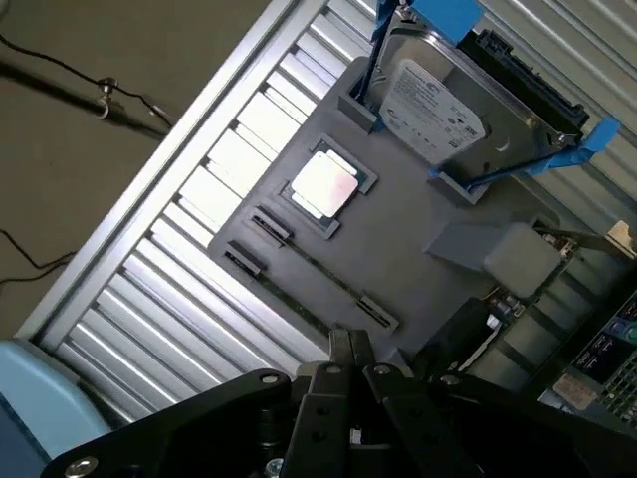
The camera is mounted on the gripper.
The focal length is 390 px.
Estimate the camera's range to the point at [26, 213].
Roughly 47.2 in from the viewpoint.
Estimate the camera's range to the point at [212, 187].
Roughly 13.1 in from the viewpoint.
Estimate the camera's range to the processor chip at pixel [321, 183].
Roughly 12.1 in from the viewpoint.
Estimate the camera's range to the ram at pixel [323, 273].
Roughly 12.8 in from the viewpoint.
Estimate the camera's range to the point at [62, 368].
Roughly 12.7 in from the viewpoint.
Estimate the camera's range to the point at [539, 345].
Roughly 13.1 in from the viewpoint.
